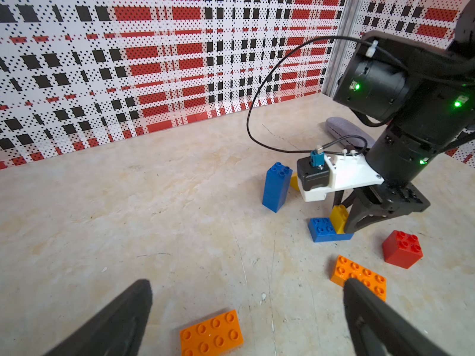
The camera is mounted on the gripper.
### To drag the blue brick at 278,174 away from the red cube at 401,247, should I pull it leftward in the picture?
Yes

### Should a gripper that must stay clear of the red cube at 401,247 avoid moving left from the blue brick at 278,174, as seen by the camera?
No

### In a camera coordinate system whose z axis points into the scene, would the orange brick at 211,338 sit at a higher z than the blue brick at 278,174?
No

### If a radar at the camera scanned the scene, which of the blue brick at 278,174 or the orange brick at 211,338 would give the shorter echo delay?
The orange brick

